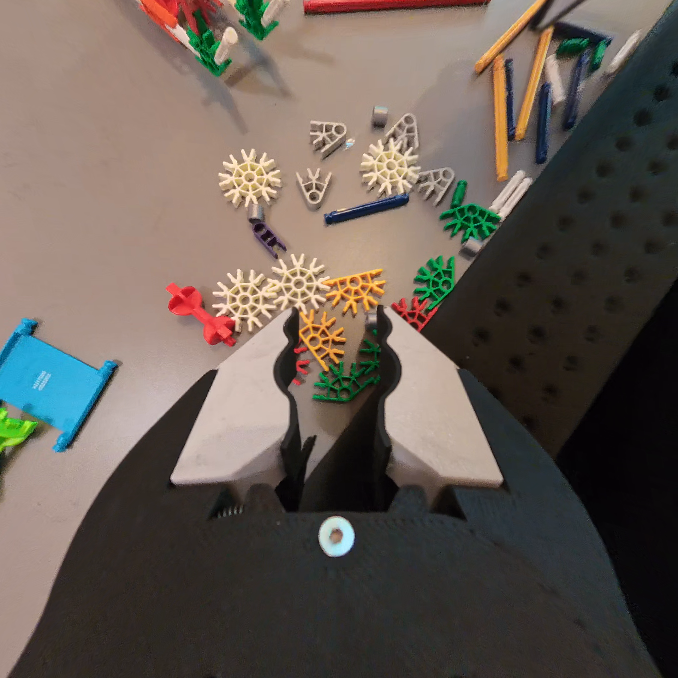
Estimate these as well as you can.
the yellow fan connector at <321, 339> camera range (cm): 16.9
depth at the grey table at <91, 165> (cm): 17.9
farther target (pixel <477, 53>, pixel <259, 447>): pixel <477, 53>
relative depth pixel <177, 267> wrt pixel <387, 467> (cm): 10.2
